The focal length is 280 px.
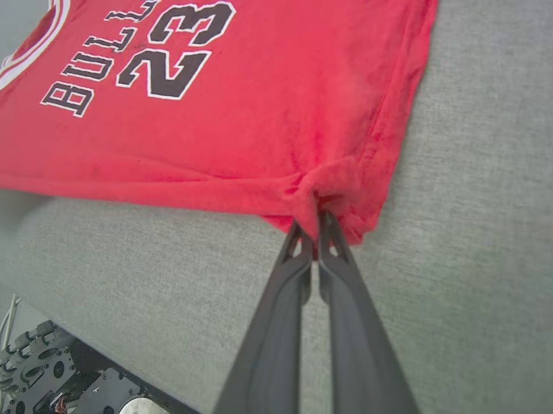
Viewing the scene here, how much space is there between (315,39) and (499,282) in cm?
16.8

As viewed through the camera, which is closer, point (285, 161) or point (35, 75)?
point (285, 161)

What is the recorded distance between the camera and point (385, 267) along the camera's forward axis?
0.441ft

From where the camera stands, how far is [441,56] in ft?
0.476

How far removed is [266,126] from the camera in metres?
0.169

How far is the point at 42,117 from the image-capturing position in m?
0.258

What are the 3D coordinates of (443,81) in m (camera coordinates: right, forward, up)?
(0.090, 0.141, 0.068)

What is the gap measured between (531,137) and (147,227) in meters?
0.229

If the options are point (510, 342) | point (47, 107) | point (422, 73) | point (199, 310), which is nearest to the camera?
point (510, 342)

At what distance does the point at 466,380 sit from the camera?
113mm

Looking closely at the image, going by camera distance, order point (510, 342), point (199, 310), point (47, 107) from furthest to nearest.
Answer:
point (47, 107) → point (199, 310) → point (510, 342)

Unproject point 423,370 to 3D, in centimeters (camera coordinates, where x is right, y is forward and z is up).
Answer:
(6.6, 12.0, -7.5)

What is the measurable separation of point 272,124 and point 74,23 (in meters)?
0.273

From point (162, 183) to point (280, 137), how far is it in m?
0.081

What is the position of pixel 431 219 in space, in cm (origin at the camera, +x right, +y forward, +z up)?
(7.5, 13.0, -0.6)

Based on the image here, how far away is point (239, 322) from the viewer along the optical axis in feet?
0.531

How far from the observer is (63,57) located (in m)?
0.280

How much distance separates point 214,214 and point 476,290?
0.147 m

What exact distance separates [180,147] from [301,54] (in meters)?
0.097

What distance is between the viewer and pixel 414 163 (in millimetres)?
138

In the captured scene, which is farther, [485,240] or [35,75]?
[35,75]

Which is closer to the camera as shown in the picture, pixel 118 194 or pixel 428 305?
pixel 428 305

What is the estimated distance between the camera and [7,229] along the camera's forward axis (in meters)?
0.275
